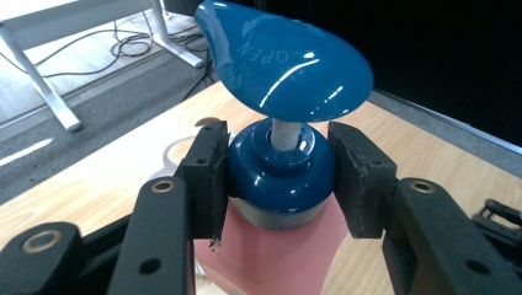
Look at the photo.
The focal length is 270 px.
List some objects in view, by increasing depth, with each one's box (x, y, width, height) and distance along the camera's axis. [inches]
- white metal desk frame: [0, 0, 203, 132]; 47.8 in
- black cable: [181, 49, 34, 53]; 63.7 in
- black cable: [0, 12, 153, 65]; 67.9 in

